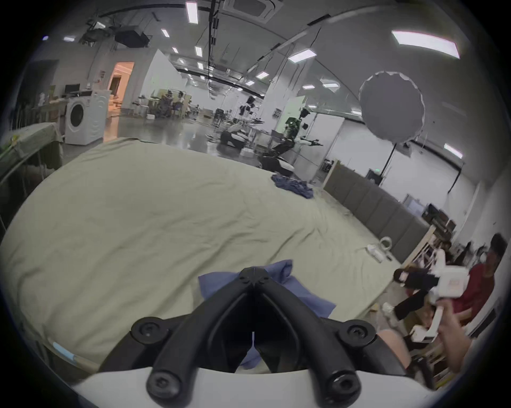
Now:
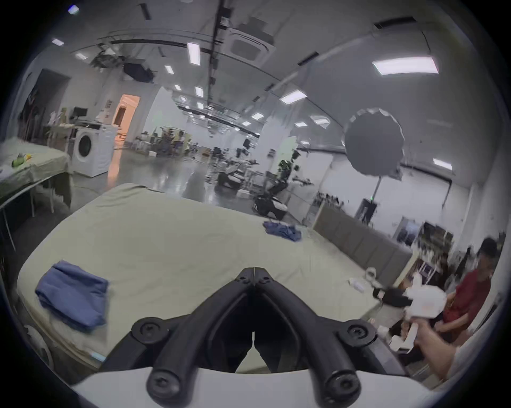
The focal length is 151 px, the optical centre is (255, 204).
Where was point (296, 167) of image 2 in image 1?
[305, 126]
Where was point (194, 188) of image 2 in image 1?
[195, 148]
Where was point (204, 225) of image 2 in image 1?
[203, 175]
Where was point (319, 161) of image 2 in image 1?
[327, 125]
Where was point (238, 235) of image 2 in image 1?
[243, 187]
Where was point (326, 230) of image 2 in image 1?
[337, 191]
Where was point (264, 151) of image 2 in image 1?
[269, 110]
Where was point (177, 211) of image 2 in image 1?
[172, 161]
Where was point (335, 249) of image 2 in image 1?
[347, 212]
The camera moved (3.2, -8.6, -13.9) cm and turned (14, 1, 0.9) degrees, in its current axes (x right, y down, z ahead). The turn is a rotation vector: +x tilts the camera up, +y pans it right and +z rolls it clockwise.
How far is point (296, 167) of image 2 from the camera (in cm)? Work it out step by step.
Same point in image 1: (305, 126)
Lens distortion: too large to triangulate
Estimated depth ≈ 301.0 cm
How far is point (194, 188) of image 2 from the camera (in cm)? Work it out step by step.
Same point in image 1: (195, 148)
Lens distortion: too large to triangulate
Estimated depth ≈ 322.4 cm
